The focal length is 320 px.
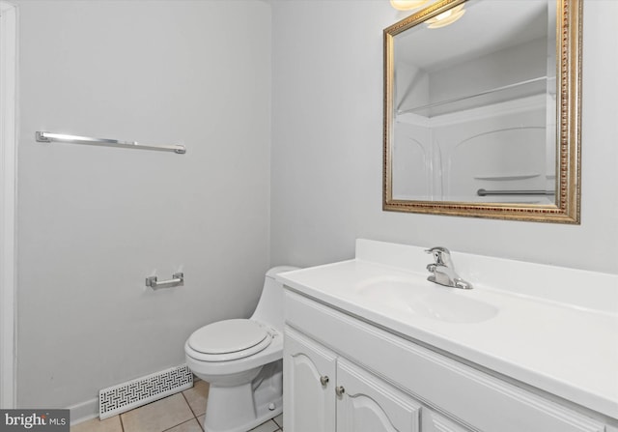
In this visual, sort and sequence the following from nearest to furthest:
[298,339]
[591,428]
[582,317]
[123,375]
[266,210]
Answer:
[591,428] → [582,317] → [298,339] → [123,375] → [266,210]

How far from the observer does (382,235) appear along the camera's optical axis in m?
1.44

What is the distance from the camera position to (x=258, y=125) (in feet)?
6.97

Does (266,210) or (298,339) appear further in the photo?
(266,210)

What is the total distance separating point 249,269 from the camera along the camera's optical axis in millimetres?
2117

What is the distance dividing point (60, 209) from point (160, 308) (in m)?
0.71

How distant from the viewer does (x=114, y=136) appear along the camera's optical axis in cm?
162

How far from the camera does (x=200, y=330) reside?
1660mm

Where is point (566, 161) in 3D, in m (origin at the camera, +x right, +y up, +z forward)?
(0.74, 0.16, 0.92)

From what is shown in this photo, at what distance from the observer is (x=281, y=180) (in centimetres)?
208

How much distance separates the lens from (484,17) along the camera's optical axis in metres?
1.11

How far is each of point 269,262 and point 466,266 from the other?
1370mm

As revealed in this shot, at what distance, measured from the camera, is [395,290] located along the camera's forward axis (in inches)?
46.5

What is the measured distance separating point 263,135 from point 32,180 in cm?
123

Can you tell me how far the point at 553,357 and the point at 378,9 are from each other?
4.75 ft

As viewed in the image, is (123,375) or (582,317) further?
(123,375)

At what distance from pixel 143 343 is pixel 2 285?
2.23 feet

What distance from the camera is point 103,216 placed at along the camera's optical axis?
1612 millimetres

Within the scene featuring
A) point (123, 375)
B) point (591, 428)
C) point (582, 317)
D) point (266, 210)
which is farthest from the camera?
point (266, 210)

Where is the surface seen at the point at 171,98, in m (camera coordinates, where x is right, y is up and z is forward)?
(-0.76, 0.65, 1.79)

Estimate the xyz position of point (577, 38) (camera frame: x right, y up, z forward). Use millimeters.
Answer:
(750, 495, 895)

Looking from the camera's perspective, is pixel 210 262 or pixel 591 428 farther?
pixel 210 262

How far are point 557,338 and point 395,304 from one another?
1.68 feet
